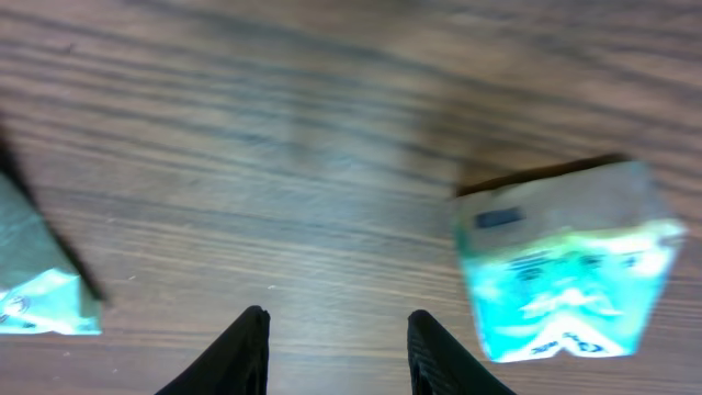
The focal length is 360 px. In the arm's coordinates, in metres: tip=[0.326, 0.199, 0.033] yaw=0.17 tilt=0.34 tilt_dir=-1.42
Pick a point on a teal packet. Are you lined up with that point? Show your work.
Teal packet: pixel (568, 235)
Spot straight below the gripper: (348, 221)
Offset right in the picture ≈ 0.058 m
Offset up in the picture ≈ 0.018 m, after correcting for the viewing angle (in raw pixels, the point is below the landing spot)
Picture right, in the arm's axes = (cos(yaw), sin(yaw)) = (cos(0.17), sin(0.17)) = (0.986, 0.169)
Picture up, in the arm's axes = (-sin(yaw), cos(yaw)) = (-0.169, 0.986)
Move = offset right × picture right + offset up × picture up = 0.058 × (0.986, 0.169) + 0.018 × (-0.169, 0.986) = (0.054, 0.028) m
Goal = tip + move = (0.326, 0.199) + (0.054, 0.028) = (0.380, 0.227) m
Length of the move = √(0.054² + 0.028²) = 0.061 m
Lined up (within 0.02 m)? 0.061 ≥ 0.02, so no
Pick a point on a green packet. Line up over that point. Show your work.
Green packet: pixel (49, 303)
Spot straight below the gripper: (348, 221)
Offset right in the picture ≈ -0.114 m
Offset up in the picture ≈ -0.032 m
Picture right, in the arm's axes = (cos(yaw), sin(yaw)) = (cos(0.17), sin(0.17)) = (0.986, 0.169)
Picture up, in the arm's axes = (-sin(yaw), cos(yaw)) = (-0.169, 0.986)
Move = offset right × picture right + offset up × picture up = -0.114 × (0.986, 0.169) + (-0.032) × (-0.169, 0.986) = (-0.107, -0.051) m
Goal = tip + move = (0.326, 0.199) + (-0.107, -0.051) = (0.219, 0.148) m
Length of the move = √((-0.107)² + (-0.051)²) = 0.119 m
Lined up already (within 0.02 m)? 0.119 ≥ 0.02, so no
